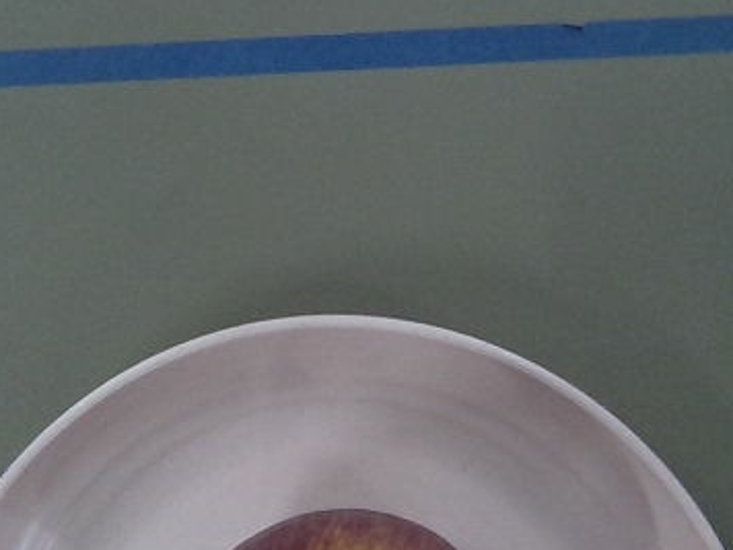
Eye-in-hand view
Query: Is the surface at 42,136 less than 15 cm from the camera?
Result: nope
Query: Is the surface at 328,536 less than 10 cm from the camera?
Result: nope
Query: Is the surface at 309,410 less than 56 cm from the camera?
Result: yep
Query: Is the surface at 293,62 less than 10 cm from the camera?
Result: nope
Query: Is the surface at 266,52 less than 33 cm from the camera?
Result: yep
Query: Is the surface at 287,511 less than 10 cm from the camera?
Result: nope
